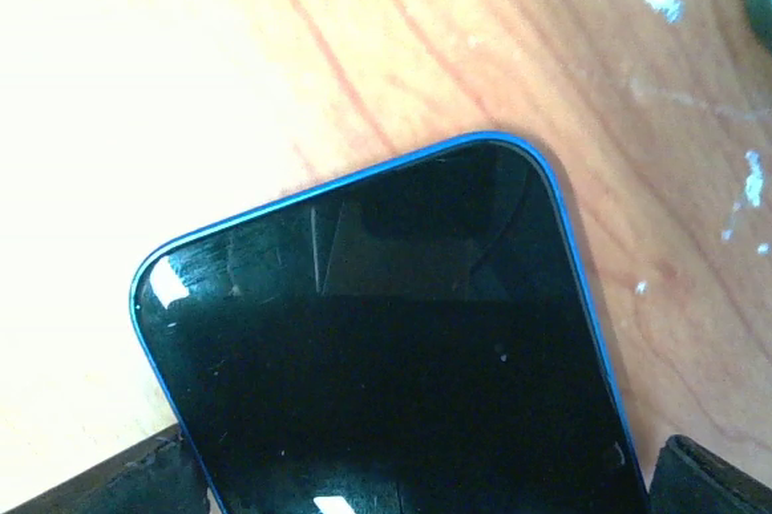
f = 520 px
**Question:** Check whether the end effector's approach axis comes within 1.3 inches of the black phone at x=376, y=348.
**Answer:** yes

